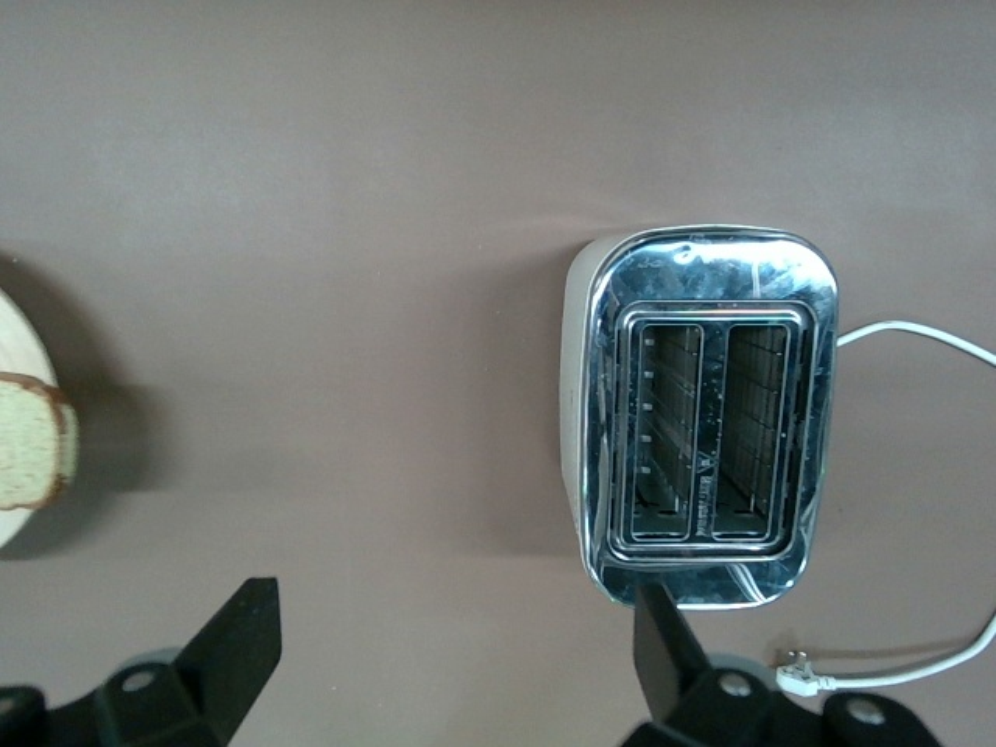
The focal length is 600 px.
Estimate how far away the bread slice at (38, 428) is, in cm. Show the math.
Physical size: about 11.3 cm
Edge pixels: (38, 380), (38, 506)
Apparent size = 506 - 380 = 126 px
Depth = focal length * physical size / apparent size = 600 * 11.3 / 126 = 53.8 cm
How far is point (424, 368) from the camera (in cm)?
54.5
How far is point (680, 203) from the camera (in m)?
0.513
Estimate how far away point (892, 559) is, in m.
0.581
